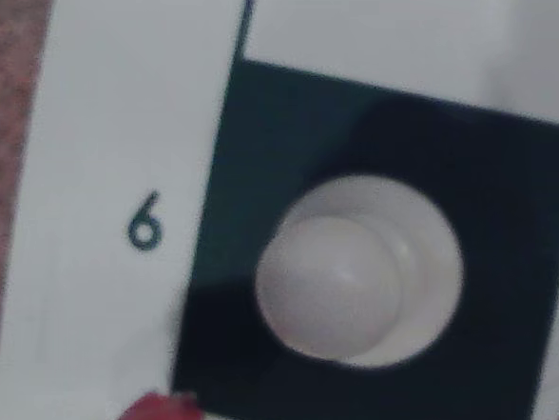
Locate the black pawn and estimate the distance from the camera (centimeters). I don't see any black pawn in this image.
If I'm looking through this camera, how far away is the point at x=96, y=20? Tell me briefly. 12 cm or so.
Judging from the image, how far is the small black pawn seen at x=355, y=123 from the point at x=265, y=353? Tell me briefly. This image doesn't seem to have a small black pawn in it.
